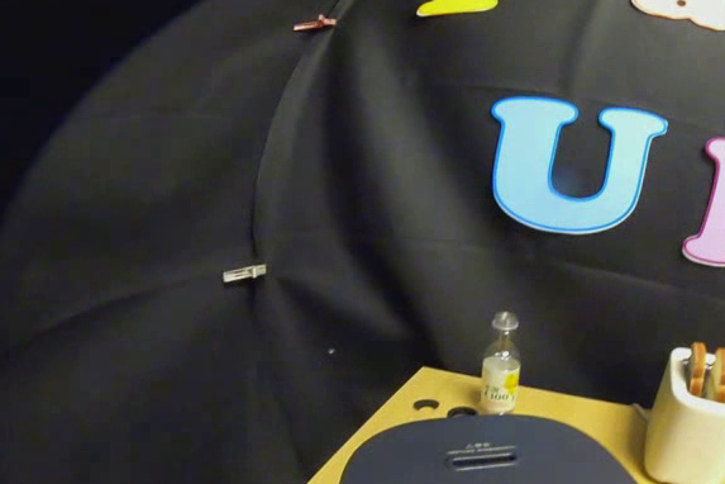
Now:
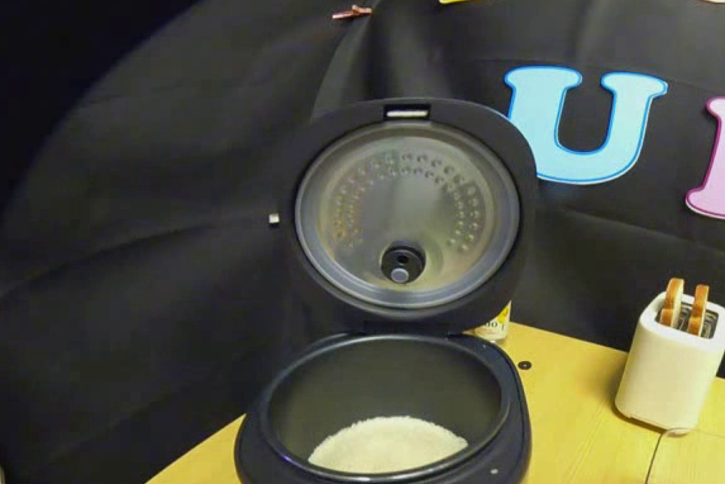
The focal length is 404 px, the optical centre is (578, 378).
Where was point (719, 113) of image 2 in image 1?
[717, 155]
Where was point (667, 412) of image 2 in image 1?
[701, 475]
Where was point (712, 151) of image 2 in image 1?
[710, 196]
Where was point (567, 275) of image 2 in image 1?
[563, 329]
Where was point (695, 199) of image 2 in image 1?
[691, 247]
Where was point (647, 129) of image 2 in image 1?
[646, 173]
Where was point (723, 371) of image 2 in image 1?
hidden
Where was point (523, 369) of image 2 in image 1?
hidden
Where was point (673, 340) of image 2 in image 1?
[706, 410]
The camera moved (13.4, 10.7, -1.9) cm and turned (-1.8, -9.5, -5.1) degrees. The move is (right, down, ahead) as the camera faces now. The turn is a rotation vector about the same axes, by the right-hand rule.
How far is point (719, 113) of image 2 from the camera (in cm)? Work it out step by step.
Match in image 1: (717, 155)
Lens distortion: too large to triangulate
Estimated depth ~ 58.0 cm
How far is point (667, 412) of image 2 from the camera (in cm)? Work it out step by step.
Match in image 1: (701, 475)
Lens distortion: too large to triangulate
Estimated depth ~ 54.7 cm
